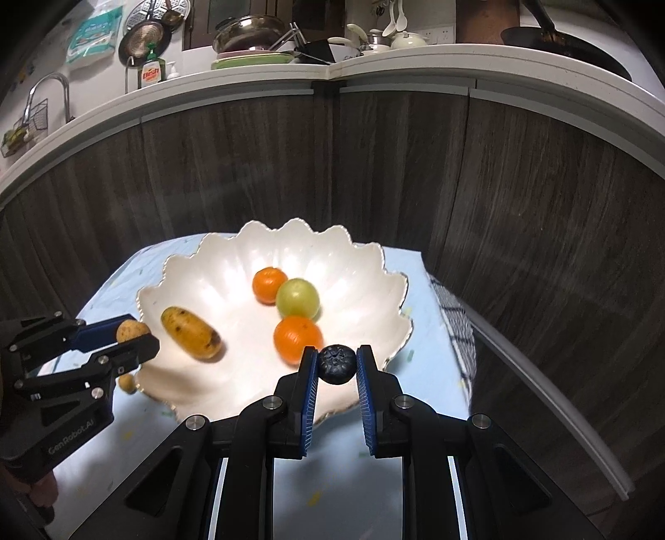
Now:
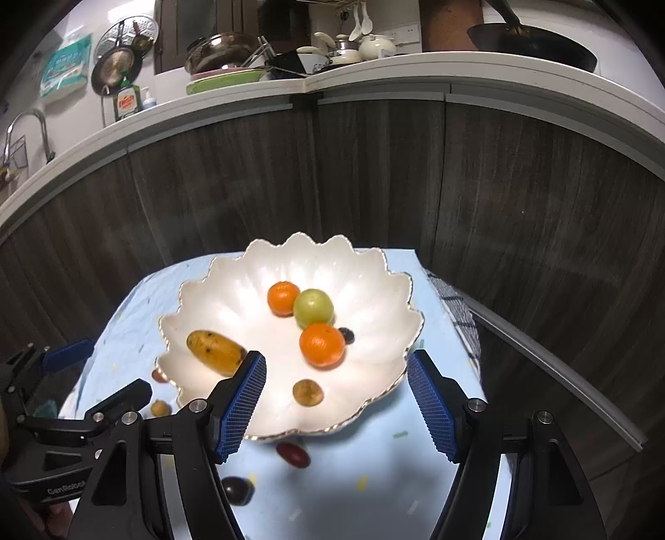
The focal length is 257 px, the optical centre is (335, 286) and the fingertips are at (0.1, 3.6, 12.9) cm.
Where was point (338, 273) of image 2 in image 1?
[332, 266]
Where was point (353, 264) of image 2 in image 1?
[349, 258]
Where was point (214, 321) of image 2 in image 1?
[196, 300]
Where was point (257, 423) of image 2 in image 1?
[216, 415]
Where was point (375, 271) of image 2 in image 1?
[371, 269]
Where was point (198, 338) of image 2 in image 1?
[170, 314]
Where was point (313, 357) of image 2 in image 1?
[284, 351]
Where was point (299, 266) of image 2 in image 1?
[293, 254]
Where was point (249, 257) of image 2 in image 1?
[242, 238]
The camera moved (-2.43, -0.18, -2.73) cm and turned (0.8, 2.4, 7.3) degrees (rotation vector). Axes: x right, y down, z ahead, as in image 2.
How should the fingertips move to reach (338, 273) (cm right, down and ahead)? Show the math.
Same point in image 1: (332, 266)
Lens distortion: small
With the camera's turn undone = (332, 266) rotated by (-0.8, -2.4, -7.3) degrees = (319, 271)
Disparity in x = 319 − 338 = -19 px
Pixels from centre = 319 − 335 = -16 px
Depth = (focal length × move right − pixels from centre × move ahead) ÷ disparity = (257 × (-2.43) − (-16) × (-2.73)) ÷ (-19) = (-624.51 − 43.68) ÷ (-19) = -668.19 ÷ (-19) = 35.2 cm
Right of the camera = (x − centre x) × depth ÷ focal length = (338 − 335) × 35.2 ÷ 257 = 0.4 cm
Down from the camera = (y − centre y) × depth ÷ focal length = (273 − 286) × 35.2 ÷ 257 = -1.8 cm
From the fingertips = (right, down, depth) − fingertips = (0.4, -1.8, 35.2) − (0.1, 3.6, 12.9) = (0.3, -5.4, 22.3) cm
Would closing now pinch that exact spot? no
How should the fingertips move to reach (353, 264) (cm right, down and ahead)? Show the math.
Same point in image 1: (349, 258)
Lens distortion: small
With the camera's turn undone = (349, 258) rotated by (-0.8, -2.4, -7.3) degrees = (335, 261)
Disparity in x = 335 − 353 = -18 px
Pixels from centre = 335 − 335 = 0 px
Depth = (focal length × move right − pixels from centre × move ahead) ÷ disparity = (257 × (-2.43) − 0 × (-2.73)) ÷ (-18) = (-624.51 − 0) ÷ (-18) = -624.51 ÷ (-18) = 34.7 cm
Right of the camera = (x − centre x) × depth ÷ focal length = (353 − 335) × 34.7 ÷ 257 = 2.4 cm
Down from the camera = (y − centre y) × depth ÷ focal length = (264 − 286) × 34.7 ÷ 257 = -3.0 cm
From the fingertips = (right, down, depth) − fingertips = (2.4, -3.0, 34.7) − (0.1, 3.6, 12.9) = (2.3, -6.6, 21.8) cm
Would closing now pinch that exact spot? no
